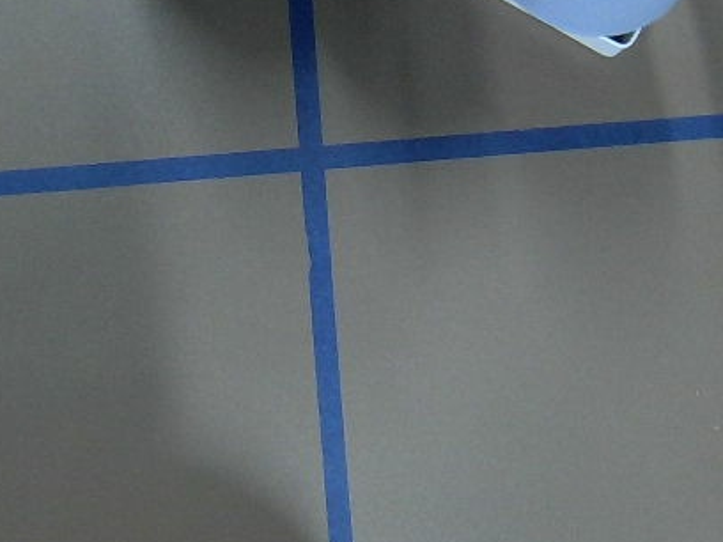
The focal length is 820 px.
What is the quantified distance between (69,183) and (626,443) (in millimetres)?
257

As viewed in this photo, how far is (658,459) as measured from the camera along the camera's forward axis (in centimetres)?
35.4

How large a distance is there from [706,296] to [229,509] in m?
0.219

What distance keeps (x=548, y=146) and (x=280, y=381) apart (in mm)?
149

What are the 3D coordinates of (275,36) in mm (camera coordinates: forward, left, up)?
(339, 36, 97)

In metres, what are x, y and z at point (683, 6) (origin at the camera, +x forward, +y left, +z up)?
(0.353, -0.132, 0.109)

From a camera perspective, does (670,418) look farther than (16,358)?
Yes

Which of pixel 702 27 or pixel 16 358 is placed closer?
pixel 16 358

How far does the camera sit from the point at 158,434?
0.336 m

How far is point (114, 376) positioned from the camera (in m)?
0.335

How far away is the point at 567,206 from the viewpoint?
350mm

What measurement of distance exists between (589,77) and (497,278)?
3.61 inches

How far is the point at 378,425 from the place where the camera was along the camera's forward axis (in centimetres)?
34.4

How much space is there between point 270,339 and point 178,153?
0.283 feet

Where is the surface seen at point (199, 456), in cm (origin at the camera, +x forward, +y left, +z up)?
(33.8, 6.8, -7.8)

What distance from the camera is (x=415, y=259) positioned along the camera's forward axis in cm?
34.5

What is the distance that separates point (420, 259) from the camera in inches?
13.58

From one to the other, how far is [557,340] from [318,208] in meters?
0.115

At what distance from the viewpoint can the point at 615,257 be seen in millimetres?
352

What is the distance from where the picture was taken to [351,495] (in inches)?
13.53

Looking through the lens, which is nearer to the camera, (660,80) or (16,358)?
(16,358)
